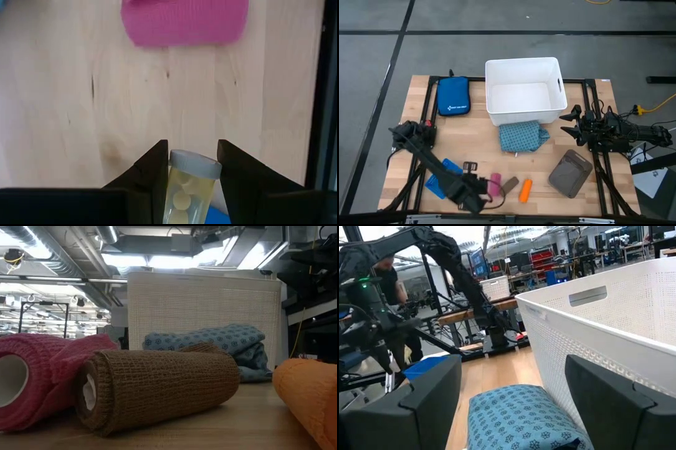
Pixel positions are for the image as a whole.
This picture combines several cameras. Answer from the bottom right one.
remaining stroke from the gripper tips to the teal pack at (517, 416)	12 centimetres.
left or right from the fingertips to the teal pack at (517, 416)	Right.
